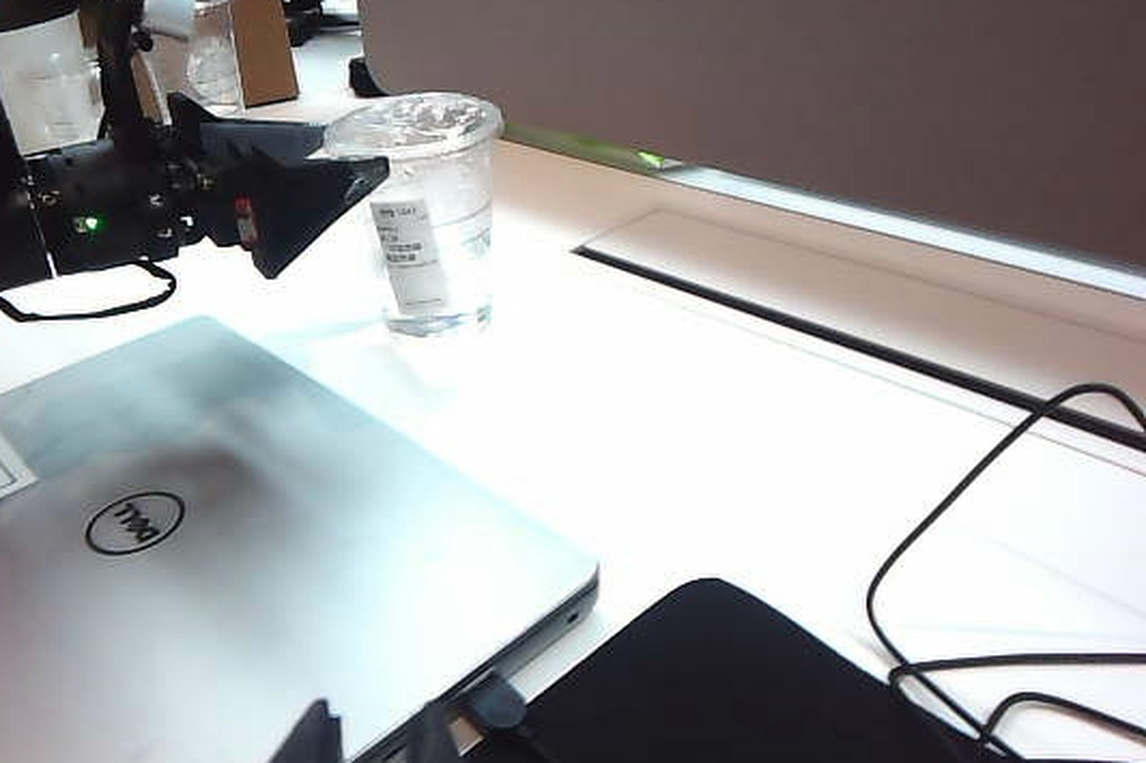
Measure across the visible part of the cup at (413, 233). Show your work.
Real size ≈ 13.4 cm
Opposite edges: (413, 95), (413, 334)
Size in the image = 334 - 95 = 239 px
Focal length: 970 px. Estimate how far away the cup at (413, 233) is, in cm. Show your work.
Distance from the camera = focal length · real size / size in the image = 970 · 13.4 / 239 = 54.4 cm
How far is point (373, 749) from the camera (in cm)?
30.2
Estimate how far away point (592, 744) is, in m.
0.309
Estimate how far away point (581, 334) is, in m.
0.554
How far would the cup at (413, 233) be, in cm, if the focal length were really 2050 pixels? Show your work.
Distance from the camera = focal length · real size / size in the image = 2050 · 13.4 / 239 = 114.9 cm
